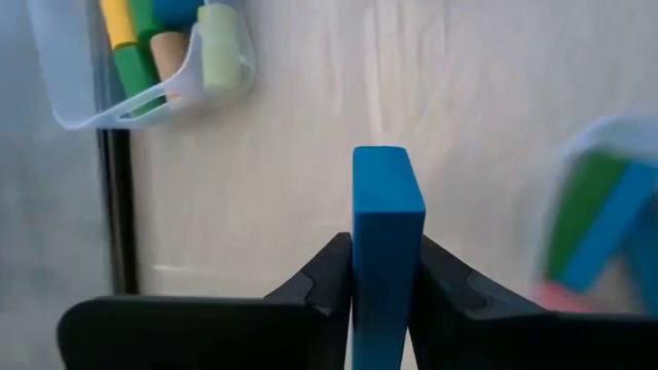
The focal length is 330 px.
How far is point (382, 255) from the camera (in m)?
0.07
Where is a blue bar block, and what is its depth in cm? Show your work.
Position in the image: (387, 196)
Edges: (353, 258), (418, 258)
Span in the image = 418 - 353 = 65 px
Real span ~ 1.5 cm
Depth = focal length * real span / span in the image = 330 * 1.5 / 65 = 7.6 cm
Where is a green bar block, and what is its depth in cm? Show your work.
Position in the image: (599, 169)
Edges: (548, 252), (609, 152)
Span in the image = sqrt((609 - 548)**2 + (252 - 152)**2) = 117 px
Real span ~ 6.5 cm
Depth = focal length * real span / span in the image = 330 * 6.5 / 117 = 18.3 cm
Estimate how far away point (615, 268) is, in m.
0.19
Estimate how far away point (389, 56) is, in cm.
23.1
